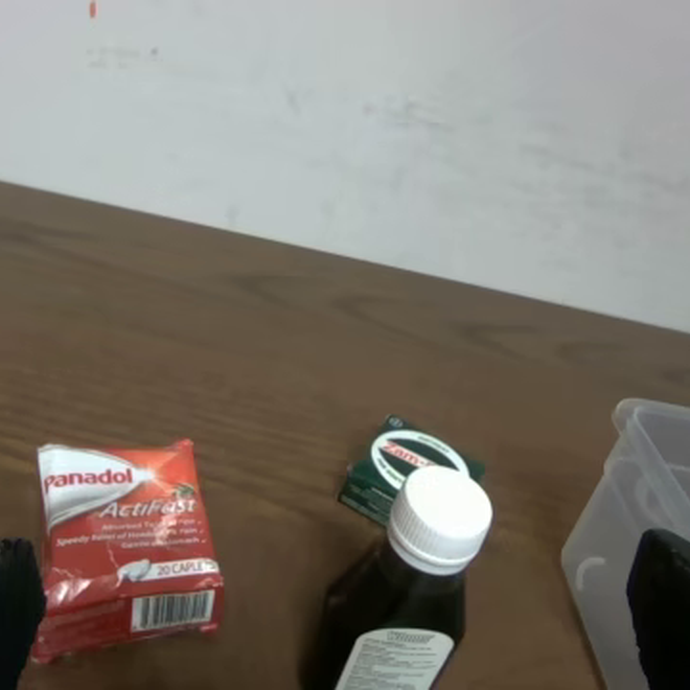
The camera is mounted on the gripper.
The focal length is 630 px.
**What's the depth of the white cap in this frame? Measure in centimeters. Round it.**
19 cm.

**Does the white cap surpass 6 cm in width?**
No.

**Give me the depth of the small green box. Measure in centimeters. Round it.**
35 cm.

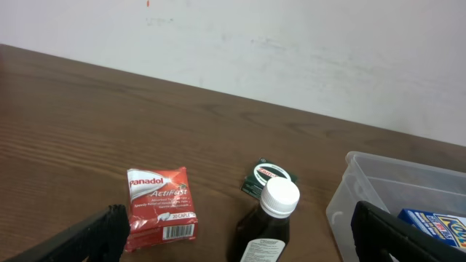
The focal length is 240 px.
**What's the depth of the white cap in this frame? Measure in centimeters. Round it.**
19 cm.

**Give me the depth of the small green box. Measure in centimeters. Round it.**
35 cm.

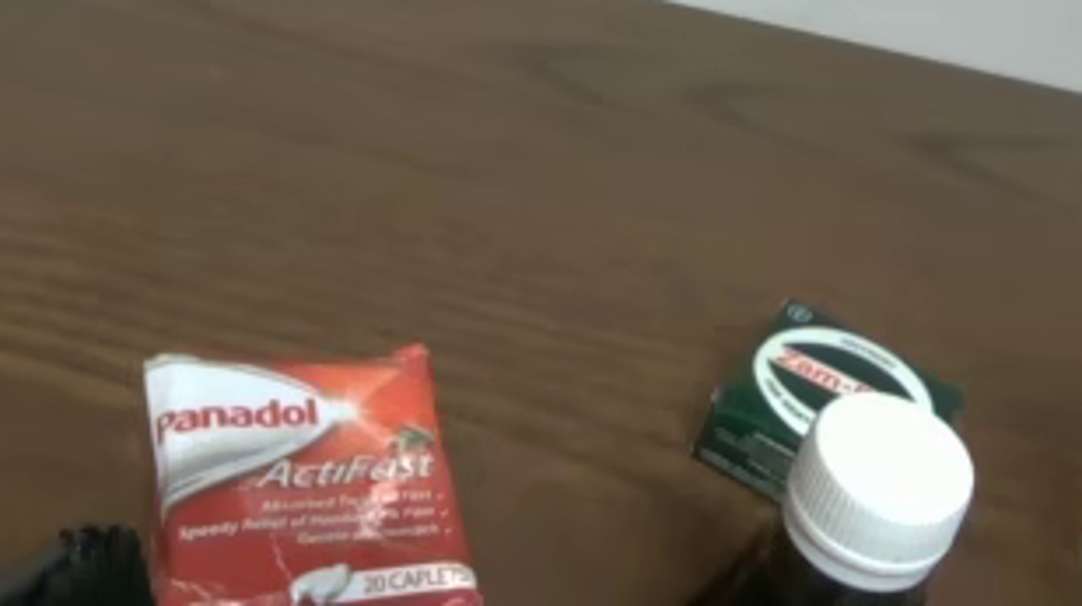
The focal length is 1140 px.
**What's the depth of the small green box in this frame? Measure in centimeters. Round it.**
35 cm.

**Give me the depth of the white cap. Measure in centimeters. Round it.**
19 cm.

